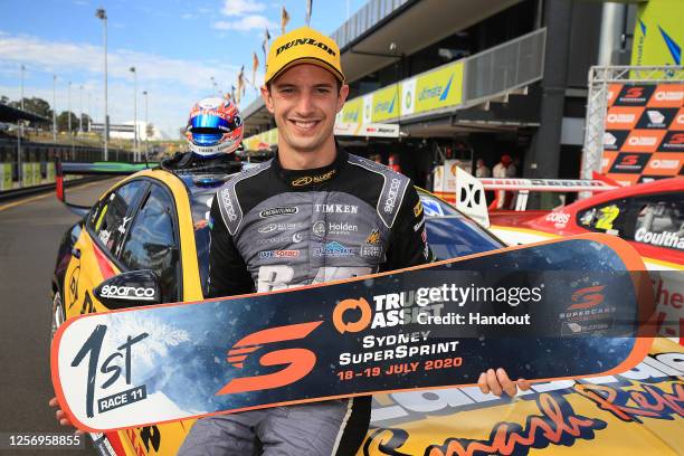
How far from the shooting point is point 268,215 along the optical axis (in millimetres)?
1685

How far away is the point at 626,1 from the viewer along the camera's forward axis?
11117 mm

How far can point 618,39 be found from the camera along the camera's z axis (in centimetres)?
1289

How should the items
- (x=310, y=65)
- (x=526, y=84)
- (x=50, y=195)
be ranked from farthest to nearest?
(x=50, y=195)
(x=526, y=84)
(x=310, y=65)

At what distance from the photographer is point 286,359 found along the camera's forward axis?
169 centimetres

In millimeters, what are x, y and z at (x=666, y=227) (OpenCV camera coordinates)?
(2413, -4, 4102)

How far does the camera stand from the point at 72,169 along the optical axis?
16.0ft

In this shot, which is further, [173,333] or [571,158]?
[571,158]

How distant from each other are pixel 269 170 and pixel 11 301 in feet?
17.5

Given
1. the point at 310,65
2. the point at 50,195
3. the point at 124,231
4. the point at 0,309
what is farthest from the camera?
the point at 50,195

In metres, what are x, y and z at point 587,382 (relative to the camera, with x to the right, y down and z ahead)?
(0.91, 0.57, 2.05)

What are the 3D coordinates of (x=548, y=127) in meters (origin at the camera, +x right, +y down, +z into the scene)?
(5.05, -2.45, 13.52)

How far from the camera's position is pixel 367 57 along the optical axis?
28.2 metres

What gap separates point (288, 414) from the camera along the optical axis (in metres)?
1.62

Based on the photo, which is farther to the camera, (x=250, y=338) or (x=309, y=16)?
(x=309, y=16)

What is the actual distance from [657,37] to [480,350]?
11321 mm

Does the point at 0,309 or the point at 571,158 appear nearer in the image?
the point at 0,309

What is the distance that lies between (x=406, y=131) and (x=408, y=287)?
1762cm

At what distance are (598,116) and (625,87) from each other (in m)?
0.65

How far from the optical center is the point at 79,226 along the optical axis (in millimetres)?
4082

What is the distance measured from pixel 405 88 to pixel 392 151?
8491 millimetres

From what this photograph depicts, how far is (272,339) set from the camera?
5.56ft

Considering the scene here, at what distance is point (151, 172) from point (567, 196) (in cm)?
1161
